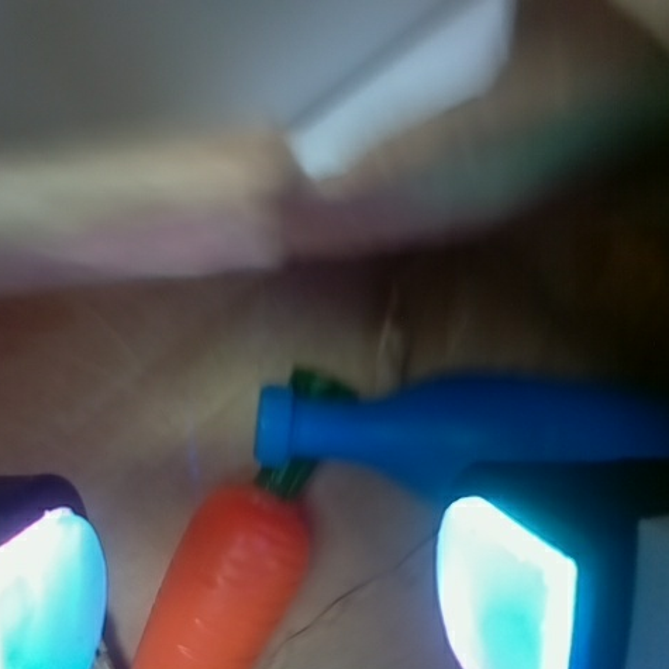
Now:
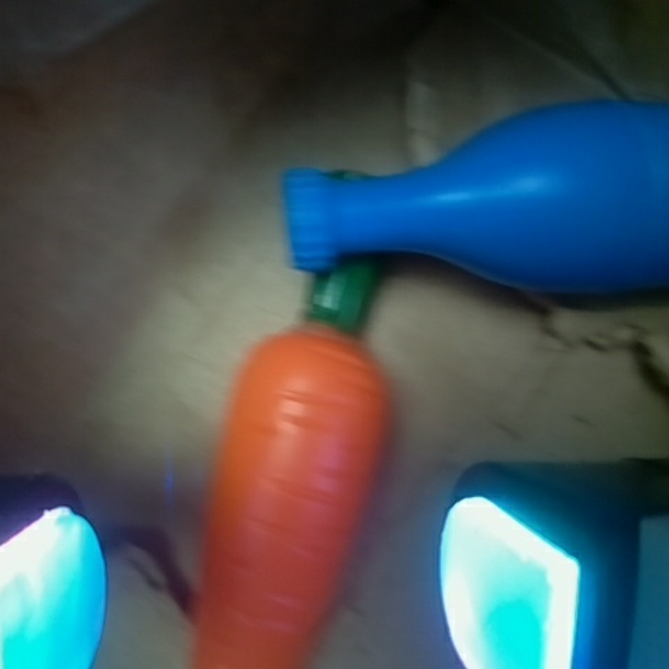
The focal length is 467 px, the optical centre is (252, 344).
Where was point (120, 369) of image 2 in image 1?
[95, 466]
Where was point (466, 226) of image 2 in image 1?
[399, 455]
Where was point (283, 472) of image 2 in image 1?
[216, 603]
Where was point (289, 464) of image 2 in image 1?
[221, 598]
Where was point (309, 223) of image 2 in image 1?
[274, 428]
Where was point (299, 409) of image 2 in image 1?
[238, 558]
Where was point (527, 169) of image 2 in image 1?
[458, 423]
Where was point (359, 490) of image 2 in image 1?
[273, 624]
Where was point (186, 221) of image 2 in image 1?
[177, 351]
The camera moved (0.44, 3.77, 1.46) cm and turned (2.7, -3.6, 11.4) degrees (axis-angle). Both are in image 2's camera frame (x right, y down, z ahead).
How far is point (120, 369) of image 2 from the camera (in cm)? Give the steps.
In image 1: (95, 466)
Lens distortion: small
With the camera's turn undone = (95, 466) rotated by (-2.7, 3.6, -11.4) degrees = (154, 513)
Parallax in y = 513 − 369 = 144 px
Pixels from centre = 513 − 344 = 169 px
Depth = (focal length × move down − pixels from centre × move ahead) / parallax = (467 × 3.77 − 169 × 1.46) / 144 = (1760.59 − 246.74) / 144 = 1513.85 / 144 = 10.5 cm
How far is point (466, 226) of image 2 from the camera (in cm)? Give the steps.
In image 1: (399, 455)
Lens distortion: small
With the camera's turn undone = (399, 455) rotated by (-2.7, 3.6, -11.4) degrees = (456, 446)
Parallax in y = 446 − 226 = 220 px
Pixels from centre = 446 − 344 = 102 px
Depth = (focal length × move down − pixels from centre × move ahead) / parallax = (467 × 3.77 − 102 × 1.46) / 220 = (1760.59 − 148.92) / 220 = 1611.67 / 220 = 7.3 cm
